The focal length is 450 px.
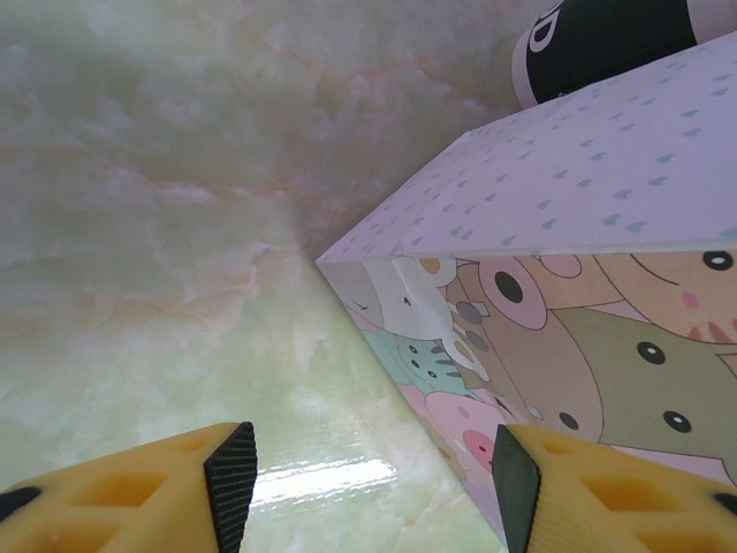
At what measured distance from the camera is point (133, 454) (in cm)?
7.4

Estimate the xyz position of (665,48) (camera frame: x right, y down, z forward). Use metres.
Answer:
(0.118, -0.090, 0.178)

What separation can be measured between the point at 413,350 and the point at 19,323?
13.5 cm

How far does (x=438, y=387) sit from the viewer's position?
0.600 feet

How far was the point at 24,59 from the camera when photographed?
144 millimetres

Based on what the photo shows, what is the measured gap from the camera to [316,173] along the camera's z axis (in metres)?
0.193

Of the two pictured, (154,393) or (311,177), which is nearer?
(154,393)

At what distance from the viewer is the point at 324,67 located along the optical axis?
0.640 ft

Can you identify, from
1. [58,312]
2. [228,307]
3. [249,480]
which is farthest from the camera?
[228,307]

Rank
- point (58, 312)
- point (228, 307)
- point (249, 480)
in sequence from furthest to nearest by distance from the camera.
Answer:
1. point (228, 307)
2. point (58, 312)
3. point (249, 480)

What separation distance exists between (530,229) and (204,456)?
0.086 metres

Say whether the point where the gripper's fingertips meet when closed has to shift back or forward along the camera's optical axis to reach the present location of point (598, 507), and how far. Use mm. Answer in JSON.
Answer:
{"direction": "back", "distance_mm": 36}

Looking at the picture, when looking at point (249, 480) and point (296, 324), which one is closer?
point (249, 480)

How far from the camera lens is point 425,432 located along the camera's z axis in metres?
0.221

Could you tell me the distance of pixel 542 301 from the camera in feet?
0.360

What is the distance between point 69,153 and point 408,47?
0.153 metres

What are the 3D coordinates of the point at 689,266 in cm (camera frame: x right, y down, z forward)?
(5.6, -0.2, 7.8)

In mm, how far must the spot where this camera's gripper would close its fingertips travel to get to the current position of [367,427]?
117

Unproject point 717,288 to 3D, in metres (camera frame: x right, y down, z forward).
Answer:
(0.059, 0.002, 0.076)

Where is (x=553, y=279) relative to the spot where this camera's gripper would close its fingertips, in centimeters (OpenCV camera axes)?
(4.1, -2.9, 0.8)

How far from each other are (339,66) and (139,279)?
0.400 ft

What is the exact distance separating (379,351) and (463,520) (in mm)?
108

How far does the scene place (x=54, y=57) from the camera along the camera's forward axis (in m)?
0.148

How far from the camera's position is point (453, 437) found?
20.2 centimetres

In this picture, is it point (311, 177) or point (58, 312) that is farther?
point (311, 177)

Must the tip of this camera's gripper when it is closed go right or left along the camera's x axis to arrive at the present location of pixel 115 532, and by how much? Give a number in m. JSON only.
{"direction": "left", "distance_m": 0.032}

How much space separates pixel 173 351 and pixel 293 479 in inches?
2.89
